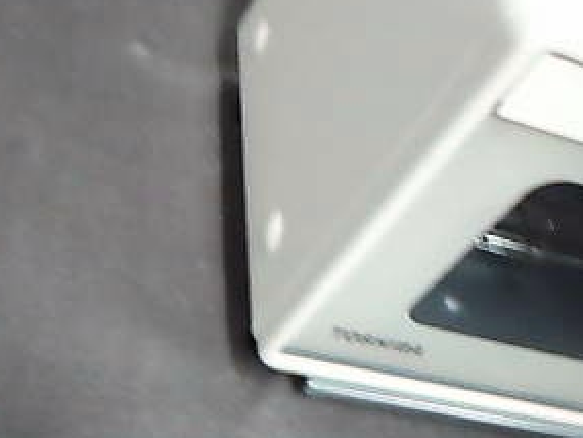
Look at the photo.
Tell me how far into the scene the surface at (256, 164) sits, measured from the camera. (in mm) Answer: approximately 414 mm
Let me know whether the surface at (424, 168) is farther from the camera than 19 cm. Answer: yes
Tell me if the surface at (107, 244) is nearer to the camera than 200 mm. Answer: no
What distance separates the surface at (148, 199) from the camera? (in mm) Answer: approximately 433 mm
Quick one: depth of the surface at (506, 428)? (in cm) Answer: approximately 44.3 cm
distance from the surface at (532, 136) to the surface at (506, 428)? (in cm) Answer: approximately 21.2 cm
